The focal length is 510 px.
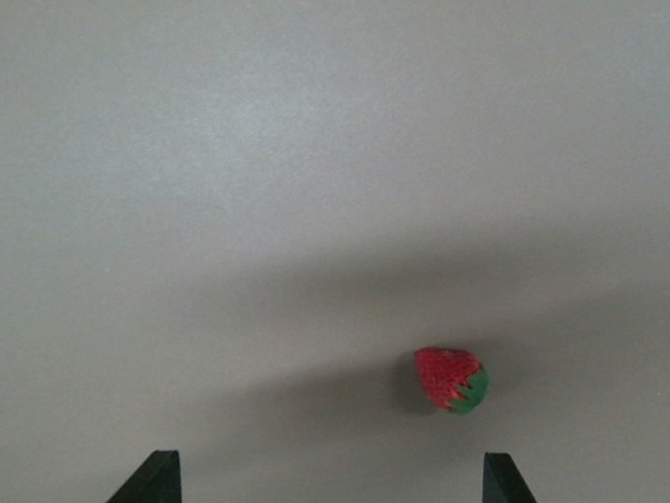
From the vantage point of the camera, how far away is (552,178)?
0.252 m

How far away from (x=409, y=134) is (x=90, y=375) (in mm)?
201

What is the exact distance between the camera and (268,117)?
250mm

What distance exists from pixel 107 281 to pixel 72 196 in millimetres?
44

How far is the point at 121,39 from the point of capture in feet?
0.810

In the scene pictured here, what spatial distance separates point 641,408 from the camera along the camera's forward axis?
26.6cm

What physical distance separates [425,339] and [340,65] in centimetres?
14.2

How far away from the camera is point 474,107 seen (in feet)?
0.816

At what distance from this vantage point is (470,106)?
0.816 feet

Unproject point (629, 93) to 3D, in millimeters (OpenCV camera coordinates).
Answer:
(146, -78, 247)

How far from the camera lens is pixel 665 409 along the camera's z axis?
0.871ft

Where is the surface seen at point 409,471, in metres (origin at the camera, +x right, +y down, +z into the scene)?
(0.041, 0.119, 0.271)

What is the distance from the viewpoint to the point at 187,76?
248 mm

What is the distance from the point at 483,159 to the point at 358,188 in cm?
6.4

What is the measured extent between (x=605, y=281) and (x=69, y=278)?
27.2 centimetres

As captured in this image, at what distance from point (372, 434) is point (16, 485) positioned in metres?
0.188

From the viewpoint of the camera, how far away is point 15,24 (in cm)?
24.7

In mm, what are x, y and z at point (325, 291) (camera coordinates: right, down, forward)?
(-5, 21, 260)
